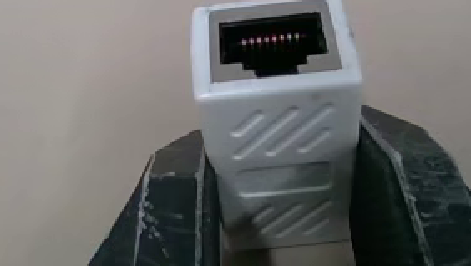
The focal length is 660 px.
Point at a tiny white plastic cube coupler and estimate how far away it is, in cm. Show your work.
Pixel: (278, 119)
Endpoints: (202, 131), (360, 112)
Size in pixels = sqrt((360 - 202)**2 + (131 - 112)**2) = 159 px
Physical size ~ 2.0 cm
Depth = focal length * physical size / size in pixels = 660 * 2.0 / 159 = 8.3 cm
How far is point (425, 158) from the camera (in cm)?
7.7
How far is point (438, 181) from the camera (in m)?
0.072
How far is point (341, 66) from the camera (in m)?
0.080
